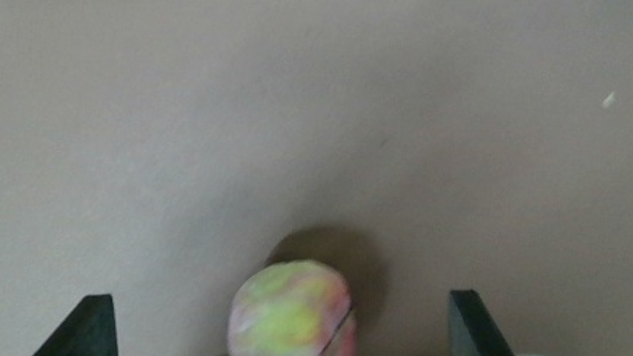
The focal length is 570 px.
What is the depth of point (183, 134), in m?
0.346
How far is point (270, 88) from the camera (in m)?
0.329
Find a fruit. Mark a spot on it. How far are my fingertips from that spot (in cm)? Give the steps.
Where the fingertips would meet: at (282, 301), depth ≈ 16.4 cm
Fruit: at (292, 333), depth ≈ 29.2 cm
Ahead = object depth − fingertip depth = 29.2 − 16.4 = 12.8 cm
Right of the fingertips ≈ -0.4 cm
Down from the fingertips ≈ 6.4 cm
Distance = √(ahead² + right² + down²) = √(12.8² + (-0.4)² + 6.4²) = 14.3 cm
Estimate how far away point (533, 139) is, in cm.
31.0
